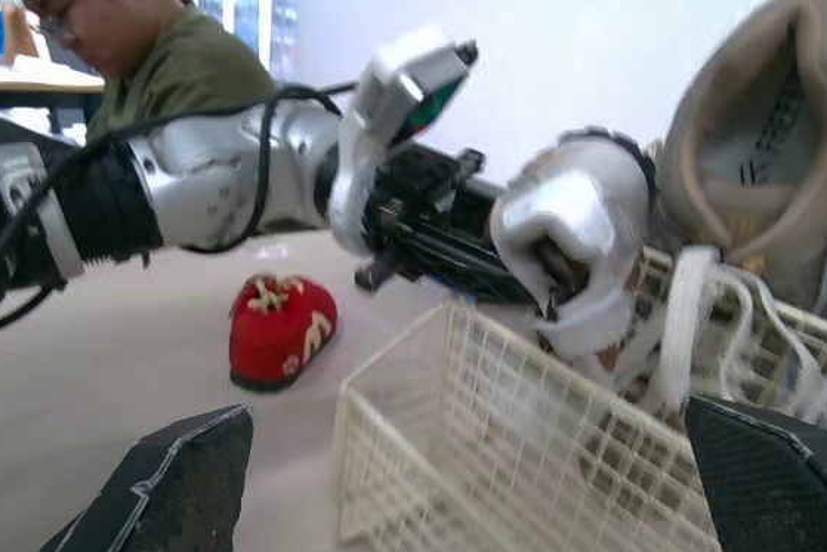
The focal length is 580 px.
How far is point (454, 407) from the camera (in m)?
0.351
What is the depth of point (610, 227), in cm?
20.7
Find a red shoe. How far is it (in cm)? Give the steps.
Pixel: (281, 317)
Edge pixels: (280, 389), (286, 278)
Apparent span = √((286 − 280)² + (389 − 278)²) = 111 px
Real span ≈ 8.7 cm
Distance from the camera = focal length × real span / apparent span = 580 × 8.7 / 111 = 45.5 cm
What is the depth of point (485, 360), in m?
0.289
